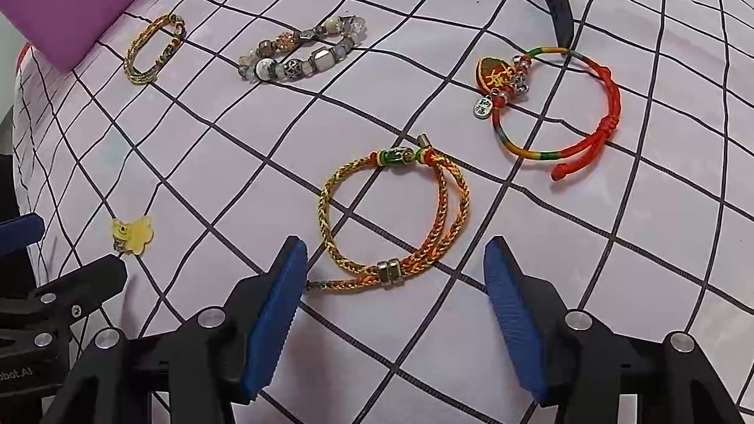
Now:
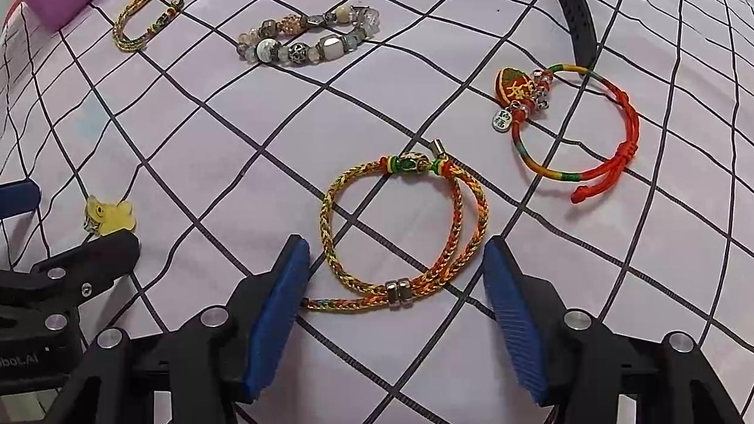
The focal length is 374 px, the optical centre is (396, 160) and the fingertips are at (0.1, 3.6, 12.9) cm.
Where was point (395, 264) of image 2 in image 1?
[389, 249]
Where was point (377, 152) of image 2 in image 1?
[367, 150]
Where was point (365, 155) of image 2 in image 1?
[357, 153]
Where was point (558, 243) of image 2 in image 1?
[545, 216]
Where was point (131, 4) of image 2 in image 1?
[137, 38]
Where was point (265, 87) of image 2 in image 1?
[266, 102]
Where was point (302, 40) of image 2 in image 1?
[296, 55]
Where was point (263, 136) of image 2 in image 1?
[267, 147]
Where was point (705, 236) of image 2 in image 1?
[696, 201]
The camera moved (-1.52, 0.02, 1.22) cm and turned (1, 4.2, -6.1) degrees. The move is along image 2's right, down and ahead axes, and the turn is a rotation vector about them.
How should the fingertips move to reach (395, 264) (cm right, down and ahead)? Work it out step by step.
In image 1: (389, 249)
Lens distortion: small
Corrected for the turn = (389, 249) rotated by (-1, -4.2, 6.1) degrees = (352, 254)
Disparity in x = 352 - 395 = -43 px
Pixels from centre = 352 - 396 = -44 px
Depth = (focal length * move right - pixels from centre * move ahead) / disparity = (374 * (-1.52) - (-44) * 1.22) / (-43) = (-568.48 - (-53.68)) / (-43) = -514.8 / (-43) = 12.0 cm
Right of the camera = (x - centre x) * depth / focal length = (395 - 396) * 12.0 / 374 = 0.0 cm
Down from the camera = (y - centre y) * depth / focal length = (264 - 160) * 12.0 / 374 = 3.3 cm
From the fingertips = (right, down, depth) - fingertips = (0.0, 3.3, 12.0) - (0.1, 3.6, 12.9) = (-0.1, -0.3, -0.9) cm
Would closing now pinch that exact spot? yes
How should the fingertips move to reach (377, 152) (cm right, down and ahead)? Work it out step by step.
In image 1: (367, 150)
Lens distortion: small
Corrected for the turn = (367, 150) rotated by (-1, -4.2, 6.1) degrees = (340, 152)
Disparity in x = 340 - 377 = -37 px
Pixels from centre = 340 - 396 = -56 px
Depth = (focal length * move right - pixels from centre * move ahead) / disparity = (374 * (-1.52) - (-56) * 1.22) / (-37) = (-568.48 - (-68.32)) / (-37) = -500.16 / (-37) = 13.5 cm
Right of the camera = (x - centre x) * depth / focal length = (377 - 396) * 13.5 / 374 = -0.7 cm
Down from the camera = (y - centre y) * depth / focal length = (152 - 160) * 13.5 / 374 = -0.3 cm
From the fingertips = (right, down, depth) - fingertips = (-0.7, -0.3, 13.5) - (0.1, 3.6, 12.9) = (-0.8, -3.9, 0.6) cm
Would closing now pinch that exact spot? no
